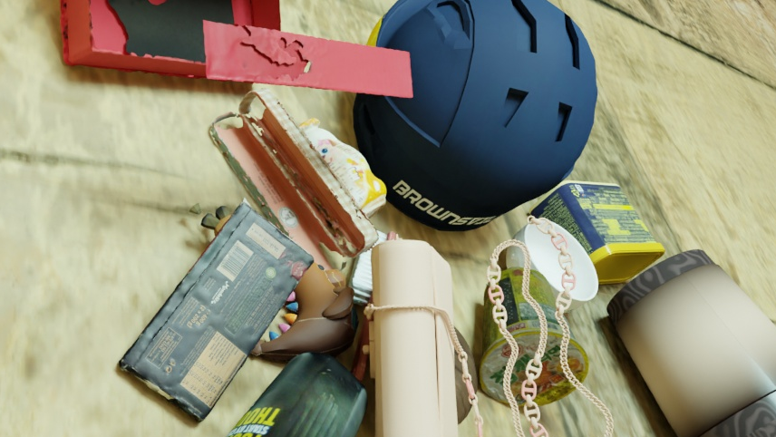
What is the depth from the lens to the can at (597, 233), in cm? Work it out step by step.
Edges: (560, 185), (644, 269)
Real span across the view: about 14.3 cm
Apparent span = sqrt((644 - 560)^2 + (269 - 185)^2) = 119 px
Focal length: about 830 px
Depth = focal length * real span / apparent span = 830 * 14.3 / 119 = 99.7 cm
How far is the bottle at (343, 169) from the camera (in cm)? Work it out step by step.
Edges: (312, 118), (381, 207)
Real span across the view: about 10.7 cm
Apparent span = sqrt((381 - 312)^2 + (207 - 118)^2) = 113 px
Depth = focal length * real span / apparent span = 830 * 10.7 / 113 = 78.6 cm
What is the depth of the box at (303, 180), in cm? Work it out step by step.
Edges: (228, 113), (347, 268)
Real span across the view: about 17.7 cm
Apparent span = sqrt((347 - 228)^2 + (268 - 113)^2) = 195 px
Depth = focal length * real span / apparent span = 830 * 17.7 / 195 = 75.3 cm
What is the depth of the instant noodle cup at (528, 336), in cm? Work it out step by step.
Edges: (536, 271), (537, 403)
Real span across the view: about 12.7 cm
Apparent span = sqrt((537 - 536)^2 + (403 - 271)^2) = 132 px
Depth = focal length * real span / apparent span = 830 * 12.7 / 132 = 79.9 cm
